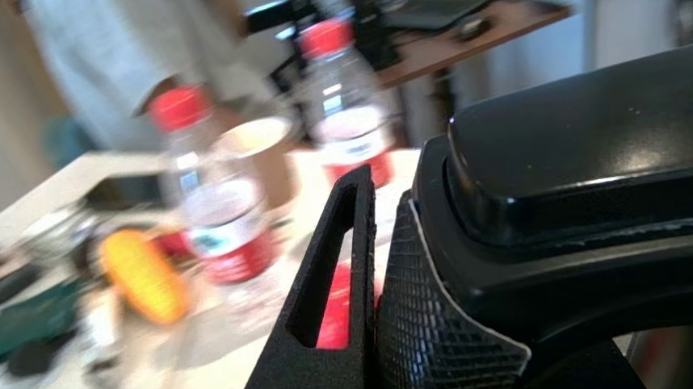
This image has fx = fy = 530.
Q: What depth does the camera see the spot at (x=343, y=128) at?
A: 464mm
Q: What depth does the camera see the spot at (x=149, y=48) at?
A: 804mm
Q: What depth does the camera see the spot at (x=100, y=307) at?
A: 483mm
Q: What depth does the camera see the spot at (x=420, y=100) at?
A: 1495mm
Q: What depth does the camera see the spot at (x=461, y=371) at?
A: 66mm
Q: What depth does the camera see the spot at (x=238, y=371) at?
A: 422mm
